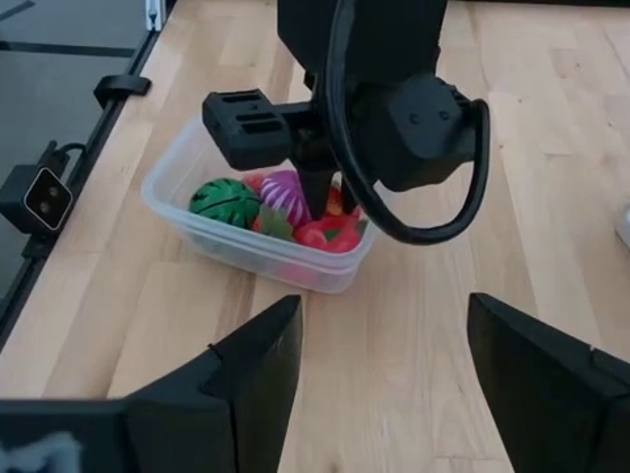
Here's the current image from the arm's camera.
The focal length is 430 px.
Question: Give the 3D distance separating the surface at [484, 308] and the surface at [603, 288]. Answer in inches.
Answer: 12.6 inches.

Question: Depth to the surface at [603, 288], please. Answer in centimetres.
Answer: 33.8 centimetres.

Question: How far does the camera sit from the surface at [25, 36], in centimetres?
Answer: 203.9 centimetres.

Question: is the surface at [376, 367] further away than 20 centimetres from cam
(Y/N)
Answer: Y.

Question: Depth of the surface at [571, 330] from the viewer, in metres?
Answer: 0.318 metres.

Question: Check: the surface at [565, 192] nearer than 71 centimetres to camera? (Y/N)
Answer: Y.

